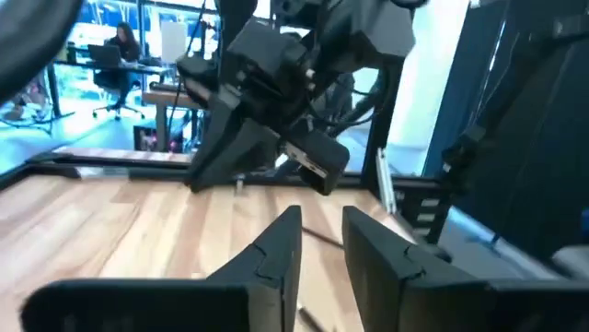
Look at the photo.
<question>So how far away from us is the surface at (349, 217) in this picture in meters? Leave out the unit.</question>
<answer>0.097</answer>
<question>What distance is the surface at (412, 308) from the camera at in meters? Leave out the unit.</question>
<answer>0.057</answer>
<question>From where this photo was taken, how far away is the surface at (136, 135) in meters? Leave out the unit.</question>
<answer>2.230</answer>
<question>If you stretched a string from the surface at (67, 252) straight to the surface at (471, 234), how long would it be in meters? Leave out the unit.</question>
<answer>2.562</answer>
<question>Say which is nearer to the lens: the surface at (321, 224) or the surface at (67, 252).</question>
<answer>surface at (67, 252)</answer>
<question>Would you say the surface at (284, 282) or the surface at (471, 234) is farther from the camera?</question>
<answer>surface at (471, 234)</answer>
